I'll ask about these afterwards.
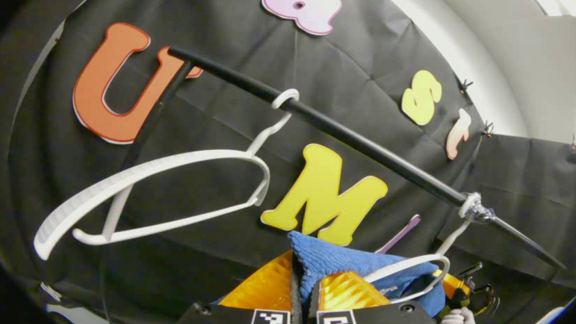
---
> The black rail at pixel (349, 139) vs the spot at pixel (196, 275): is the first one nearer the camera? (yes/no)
Yes
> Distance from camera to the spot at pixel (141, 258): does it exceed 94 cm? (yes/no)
No
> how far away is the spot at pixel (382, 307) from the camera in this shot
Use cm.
6.4 cm
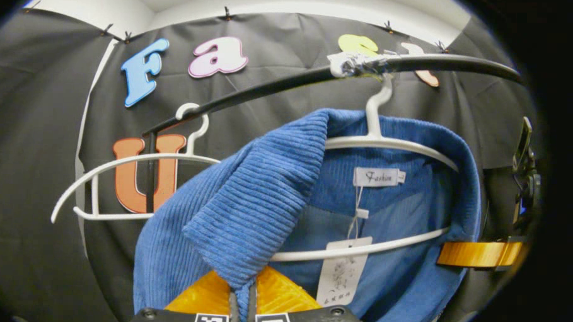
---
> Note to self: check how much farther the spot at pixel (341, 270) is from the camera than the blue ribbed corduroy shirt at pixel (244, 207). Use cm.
4.8 cm
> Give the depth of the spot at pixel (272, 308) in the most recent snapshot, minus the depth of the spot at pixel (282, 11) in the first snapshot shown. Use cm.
-38.2 cm
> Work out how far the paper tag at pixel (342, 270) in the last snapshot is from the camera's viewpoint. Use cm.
14.9 cm
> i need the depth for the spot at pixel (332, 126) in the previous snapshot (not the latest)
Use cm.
20.3 cm
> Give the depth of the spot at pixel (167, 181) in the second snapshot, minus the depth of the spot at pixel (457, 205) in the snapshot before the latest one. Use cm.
34.8 cm
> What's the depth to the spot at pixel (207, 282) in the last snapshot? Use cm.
9.2 cm
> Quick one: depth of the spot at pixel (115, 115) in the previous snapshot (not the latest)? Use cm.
38.1 cm
